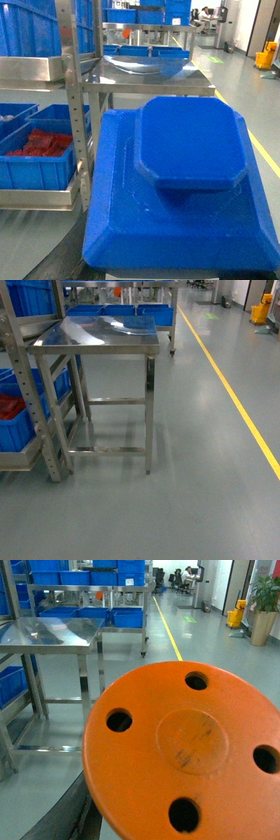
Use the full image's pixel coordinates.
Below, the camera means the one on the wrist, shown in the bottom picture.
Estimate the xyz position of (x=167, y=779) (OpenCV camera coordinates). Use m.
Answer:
(0.008, 0.024, 0.072)

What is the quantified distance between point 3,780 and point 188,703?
1.54 m

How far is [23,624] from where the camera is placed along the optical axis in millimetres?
1312

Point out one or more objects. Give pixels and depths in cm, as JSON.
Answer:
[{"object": "big orange disc", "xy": [196, 752], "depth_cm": 7.6}]

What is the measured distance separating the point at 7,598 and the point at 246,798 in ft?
5.61

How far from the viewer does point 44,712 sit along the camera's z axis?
71.61 inches

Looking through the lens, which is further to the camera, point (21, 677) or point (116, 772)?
point (21, 677)

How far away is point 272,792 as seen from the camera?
0.229 feet

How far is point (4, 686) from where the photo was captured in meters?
1.50

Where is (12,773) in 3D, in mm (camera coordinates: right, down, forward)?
(-769, 442, 1366)

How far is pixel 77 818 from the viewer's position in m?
0.07

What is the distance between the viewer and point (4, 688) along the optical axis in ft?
4.93

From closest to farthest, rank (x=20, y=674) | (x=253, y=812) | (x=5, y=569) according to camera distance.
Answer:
1. (x=253, y=812)
2. (x=5, y=569)
3. (x=20, y=674)

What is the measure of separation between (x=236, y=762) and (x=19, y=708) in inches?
69.59

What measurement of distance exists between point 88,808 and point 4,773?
150.5cm

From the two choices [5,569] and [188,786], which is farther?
[5,569]

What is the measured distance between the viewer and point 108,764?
73 mm

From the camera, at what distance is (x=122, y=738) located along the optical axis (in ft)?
0.26
